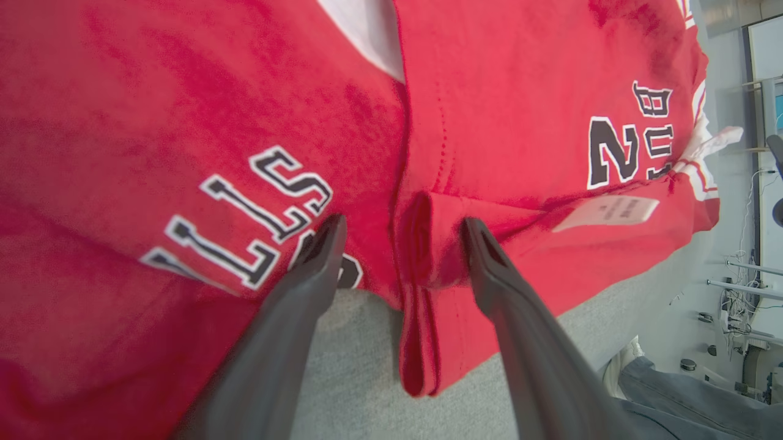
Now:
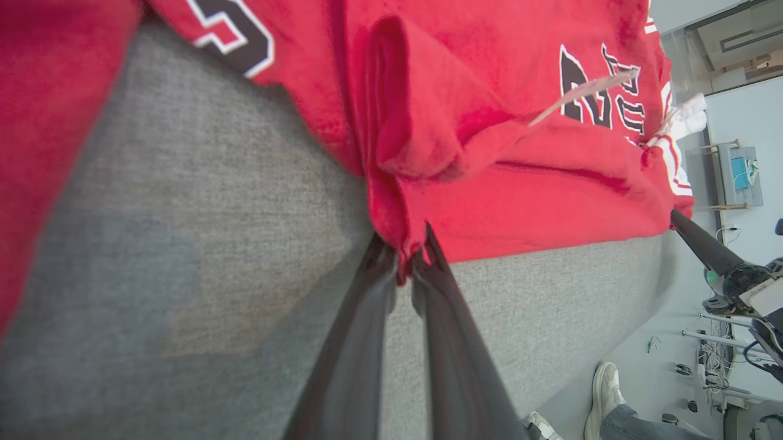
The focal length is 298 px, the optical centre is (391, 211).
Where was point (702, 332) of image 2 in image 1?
[728, 280]
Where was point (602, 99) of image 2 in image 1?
[629, 144]
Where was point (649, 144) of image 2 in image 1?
[676, 169]
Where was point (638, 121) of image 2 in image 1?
[666, 144]
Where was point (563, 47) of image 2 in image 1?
[593, 118]
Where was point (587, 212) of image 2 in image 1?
[608, 262]
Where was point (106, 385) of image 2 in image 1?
out of view
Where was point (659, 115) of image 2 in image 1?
[689, 127]
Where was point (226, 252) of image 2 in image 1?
[344, 395]
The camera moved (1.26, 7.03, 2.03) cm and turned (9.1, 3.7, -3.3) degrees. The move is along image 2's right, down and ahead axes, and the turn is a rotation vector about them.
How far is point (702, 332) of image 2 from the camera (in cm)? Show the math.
Match in image 1: (728, 280)
Lens distortion: too large to triangulate
Estimated depth ≈ 192.6 cm
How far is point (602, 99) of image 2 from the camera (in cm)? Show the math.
Match in image 1: (629, 144)
Lens distortion: small
Without the rotation = (629, 144) rotated by (-9.1, -3.7, 3.3) degrees = (597, 207)
Disparity in y = 207 - 99 = 108 px
Pixels from centre = 207 - 211 = -4 px
Depth = (focal length * move down - pixels from centre * move ahead) / disparity = (298 * 7.03 - (-4) * 2.03) / 108 = (2094.94 - (-8.12)) / 108 = 2103.06 / 108 = 19.5 cm
